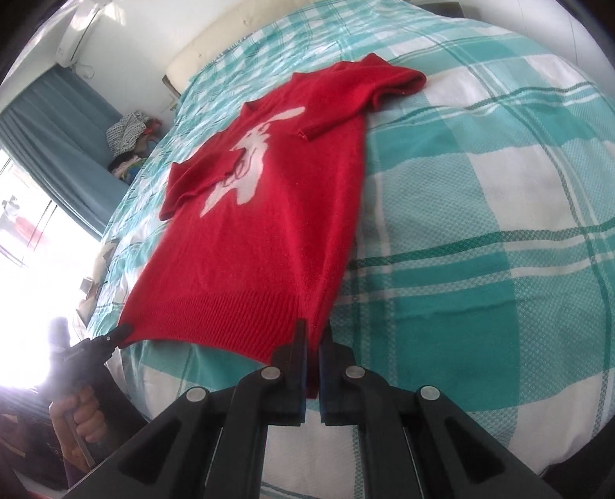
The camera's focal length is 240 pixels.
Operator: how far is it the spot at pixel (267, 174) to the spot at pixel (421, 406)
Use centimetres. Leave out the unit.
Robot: 24.6
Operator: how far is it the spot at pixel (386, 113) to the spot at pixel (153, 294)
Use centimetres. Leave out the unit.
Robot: 35.0
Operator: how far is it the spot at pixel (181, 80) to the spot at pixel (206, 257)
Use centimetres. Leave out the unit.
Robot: 195.5
